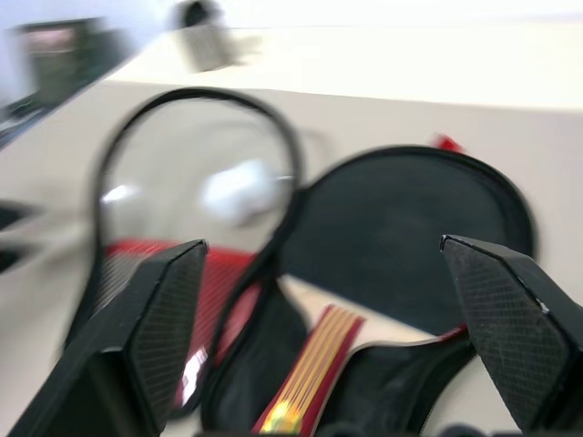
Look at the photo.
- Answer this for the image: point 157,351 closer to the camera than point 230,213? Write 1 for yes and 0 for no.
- 1
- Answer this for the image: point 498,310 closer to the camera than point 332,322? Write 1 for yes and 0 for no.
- 1
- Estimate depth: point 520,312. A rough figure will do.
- Around 7 cm.
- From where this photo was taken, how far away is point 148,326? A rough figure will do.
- Around 7 cm.
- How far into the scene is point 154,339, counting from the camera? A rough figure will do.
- Around 7 cm.
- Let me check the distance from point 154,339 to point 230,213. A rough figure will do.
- Around 23 cm.
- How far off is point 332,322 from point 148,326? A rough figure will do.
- Around 18 cm.
